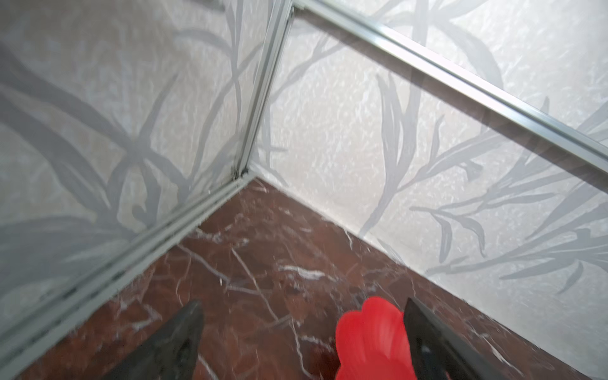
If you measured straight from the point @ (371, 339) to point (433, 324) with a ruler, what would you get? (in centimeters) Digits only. 34.4
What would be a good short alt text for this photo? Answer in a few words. Gripper near a red scalloped object
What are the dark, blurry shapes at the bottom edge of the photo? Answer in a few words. The gripper's fingers
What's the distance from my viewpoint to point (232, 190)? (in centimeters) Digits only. 51.3
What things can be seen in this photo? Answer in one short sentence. A scalloped red object, a dark marbled surface, patterned pale walls, metal-look trim and dark gripper fingers.
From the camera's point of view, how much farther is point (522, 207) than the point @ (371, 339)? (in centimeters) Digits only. 11.1
